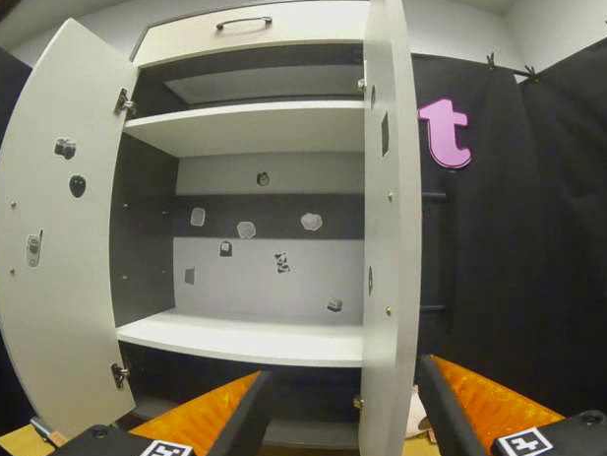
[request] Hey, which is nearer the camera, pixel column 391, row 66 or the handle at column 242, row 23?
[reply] pixel column 391, row 66
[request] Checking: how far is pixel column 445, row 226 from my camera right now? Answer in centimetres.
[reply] 92 centimetres
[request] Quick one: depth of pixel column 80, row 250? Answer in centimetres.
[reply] 42 centimetres
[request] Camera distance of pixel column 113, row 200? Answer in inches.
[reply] 20 inches
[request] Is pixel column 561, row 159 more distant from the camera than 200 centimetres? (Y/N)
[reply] N
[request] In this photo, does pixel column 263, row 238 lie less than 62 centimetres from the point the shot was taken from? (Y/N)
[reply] N
